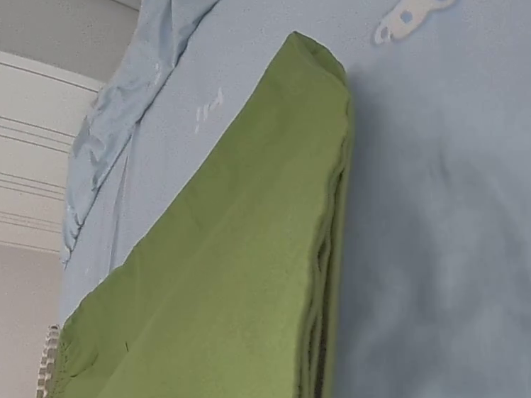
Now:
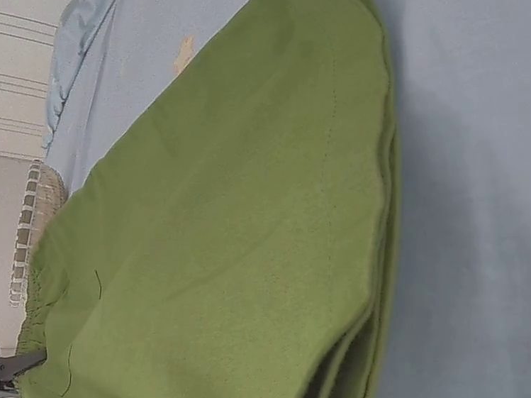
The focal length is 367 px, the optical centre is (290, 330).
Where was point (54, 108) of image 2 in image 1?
[71, 231]
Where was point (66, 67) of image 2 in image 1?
[81, 198]
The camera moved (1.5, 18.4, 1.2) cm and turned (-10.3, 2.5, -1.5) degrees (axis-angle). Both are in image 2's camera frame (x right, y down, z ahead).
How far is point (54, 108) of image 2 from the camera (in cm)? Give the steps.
Match in image 1: (71, 231)
Lens distortion: too large to triangulate
Depth ≈ 91.0 cm
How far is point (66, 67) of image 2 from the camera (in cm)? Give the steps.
Match in image 1: (81, 198)
Lens distortion: too large to triangulate
Depth ≈ 75.1 cm
